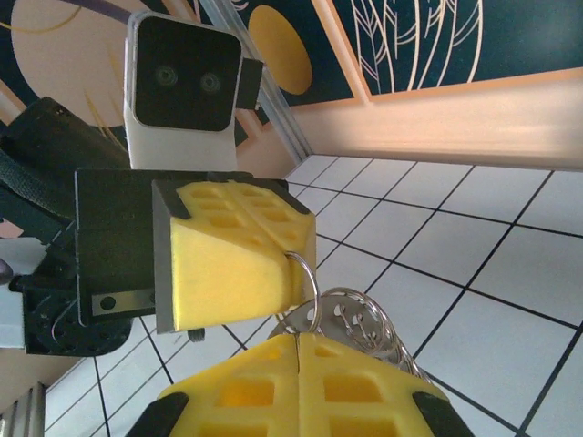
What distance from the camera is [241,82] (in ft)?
0.53

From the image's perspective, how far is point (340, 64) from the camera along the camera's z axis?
0.61 m

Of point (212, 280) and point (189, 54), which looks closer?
point (212, 280)

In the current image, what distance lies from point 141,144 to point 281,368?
118 millimetres

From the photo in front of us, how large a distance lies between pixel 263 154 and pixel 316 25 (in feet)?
1.05

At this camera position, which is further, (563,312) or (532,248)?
(532,248)

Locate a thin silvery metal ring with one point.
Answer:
(311, 273)

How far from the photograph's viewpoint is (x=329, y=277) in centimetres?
49.0

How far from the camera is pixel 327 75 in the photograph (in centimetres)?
65.4

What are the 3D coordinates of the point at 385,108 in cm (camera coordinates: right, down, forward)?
(15.9, -19.1, 60.4)

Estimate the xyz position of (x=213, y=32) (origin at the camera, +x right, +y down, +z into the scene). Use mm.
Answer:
(-31, -75, 141)

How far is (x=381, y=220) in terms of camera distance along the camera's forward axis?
1.729ft

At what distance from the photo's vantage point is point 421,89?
0.53 meters

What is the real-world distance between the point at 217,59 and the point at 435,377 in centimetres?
31.2

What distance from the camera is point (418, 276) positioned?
0.41 m

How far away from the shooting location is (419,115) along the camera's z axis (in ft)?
1.84

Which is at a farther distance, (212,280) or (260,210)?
(260,210)

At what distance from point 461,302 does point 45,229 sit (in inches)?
14.30
